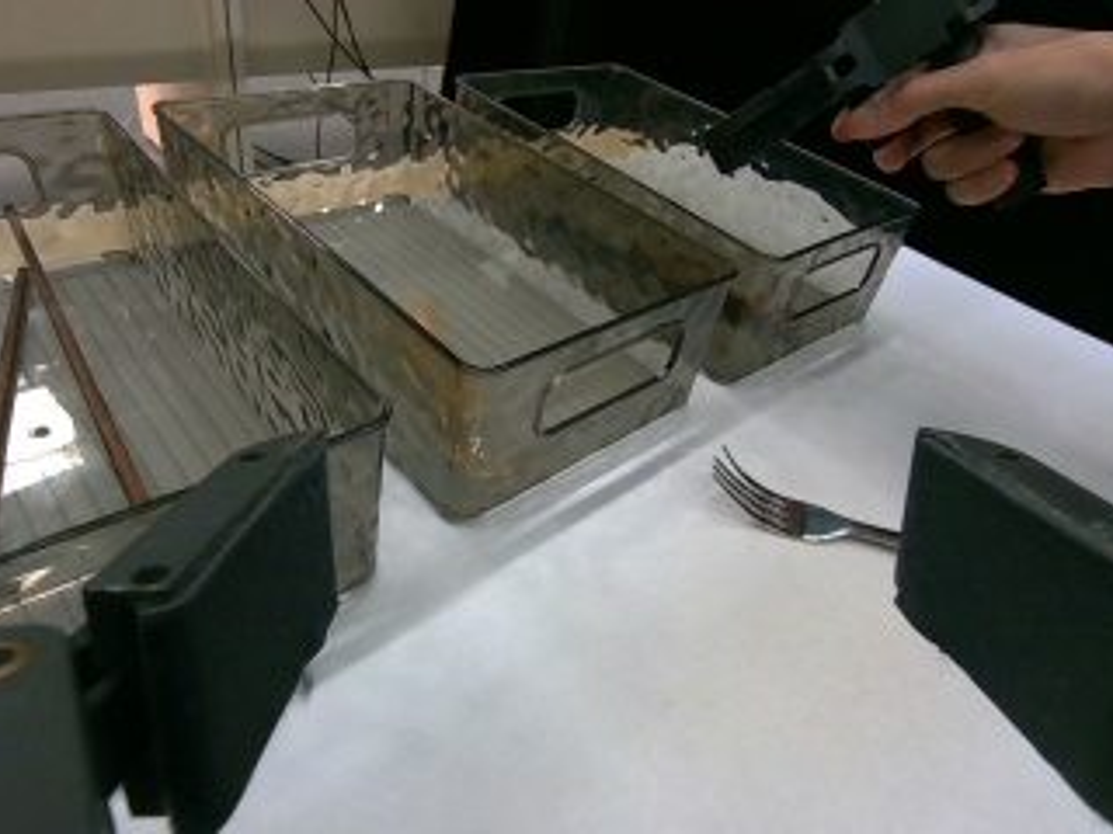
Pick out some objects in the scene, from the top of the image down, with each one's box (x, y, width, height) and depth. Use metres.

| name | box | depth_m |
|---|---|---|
| clear plastic bin | [456, 63, 462, 319] | 0.491 |
| clear plastic bin | [157, 80, 577, 438] | 0.412 |
| brown wooden chopstick | [3, 205, 147, 299] | 0.266 |
| silver metal fork | [713, 448, 184, 101] | 0.329 |

